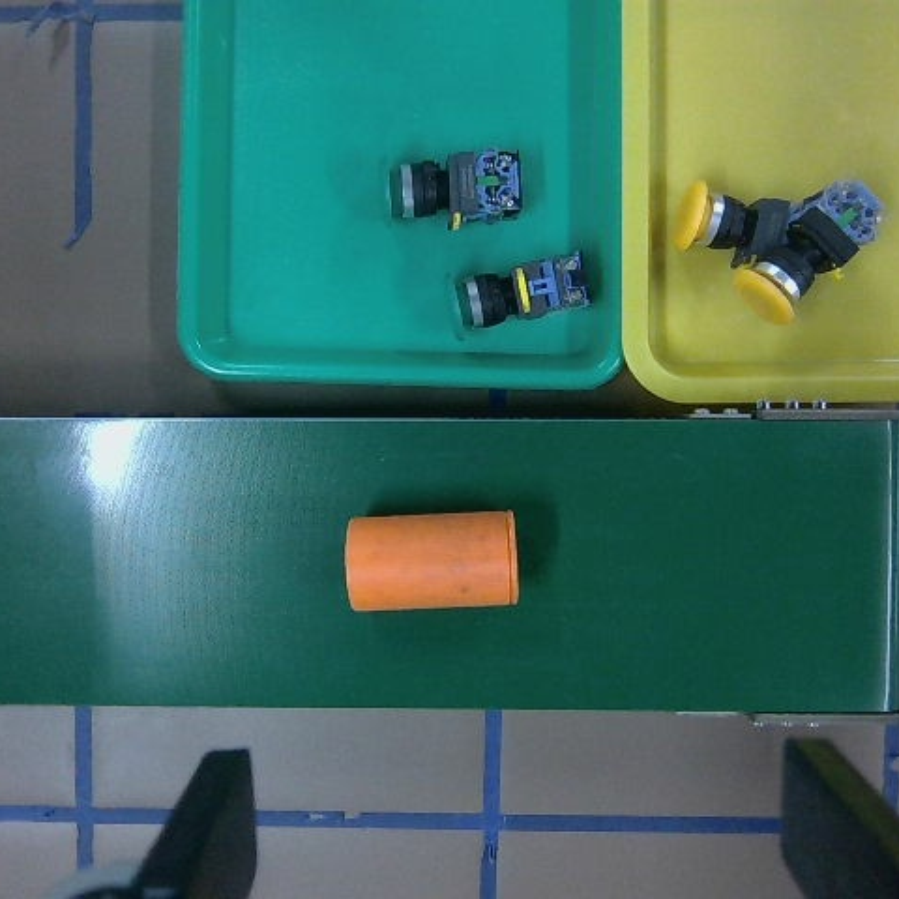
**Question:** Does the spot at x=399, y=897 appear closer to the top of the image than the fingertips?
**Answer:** no

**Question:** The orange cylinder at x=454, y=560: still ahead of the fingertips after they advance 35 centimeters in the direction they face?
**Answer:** no

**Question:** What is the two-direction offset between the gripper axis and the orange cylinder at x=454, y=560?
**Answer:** 1.0 centimeters left, then 2.4 centimeters down

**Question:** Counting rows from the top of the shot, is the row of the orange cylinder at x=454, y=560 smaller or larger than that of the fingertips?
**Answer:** smaller

